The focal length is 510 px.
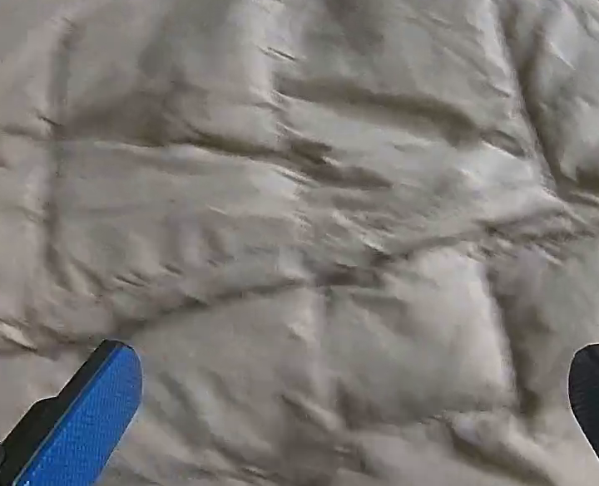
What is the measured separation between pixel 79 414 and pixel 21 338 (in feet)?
0.332

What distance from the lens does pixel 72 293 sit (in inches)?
6.59

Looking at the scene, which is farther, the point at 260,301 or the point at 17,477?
the point at 260,301

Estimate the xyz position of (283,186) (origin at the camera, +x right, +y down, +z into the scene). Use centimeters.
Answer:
(-0.6, -1.9, 17.6)

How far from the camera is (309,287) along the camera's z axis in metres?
0.170

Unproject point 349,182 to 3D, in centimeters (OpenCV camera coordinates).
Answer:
(1.7, -2.1, 17.8)

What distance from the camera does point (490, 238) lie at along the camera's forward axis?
176 mm

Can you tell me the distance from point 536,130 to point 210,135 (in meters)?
0.129

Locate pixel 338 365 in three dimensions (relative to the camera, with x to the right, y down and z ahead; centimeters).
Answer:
(1.2, 4.0, 16.3)

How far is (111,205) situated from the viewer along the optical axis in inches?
6.88

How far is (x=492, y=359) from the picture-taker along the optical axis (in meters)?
0.159

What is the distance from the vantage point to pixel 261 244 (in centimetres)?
17.0

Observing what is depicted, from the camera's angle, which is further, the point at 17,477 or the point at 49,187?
the point at 49,187

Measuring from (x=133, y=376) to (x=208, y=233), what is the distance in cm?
6.7

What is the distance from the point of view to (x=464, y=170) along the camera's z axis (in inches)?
7.30

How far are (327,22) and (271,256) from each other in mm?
97

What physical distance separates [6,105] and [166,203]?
0.094 metres

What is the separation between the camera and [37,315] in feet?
0.547

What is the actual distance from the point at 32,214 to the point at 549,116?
8.22 inches

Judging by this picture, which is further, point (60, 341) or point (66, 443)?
point (60, 341)

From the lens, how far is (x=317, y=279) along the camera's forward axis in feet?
0.556
